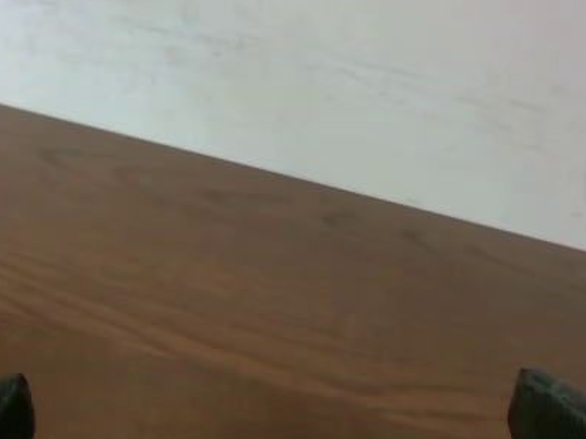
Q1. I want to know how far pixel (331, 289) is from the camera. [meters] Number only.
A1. 0.425

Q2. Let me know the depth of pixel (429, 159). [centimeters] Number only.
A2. 58.0

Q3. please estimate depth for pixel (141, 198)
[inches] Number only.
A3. 19.3

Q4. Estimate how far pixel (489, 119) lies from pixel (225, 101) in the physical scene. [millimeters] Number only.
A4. 301

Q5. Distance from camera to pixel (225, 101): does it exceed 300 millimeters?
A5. yes

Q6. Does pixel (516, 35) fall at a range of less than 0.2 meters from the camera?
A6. no

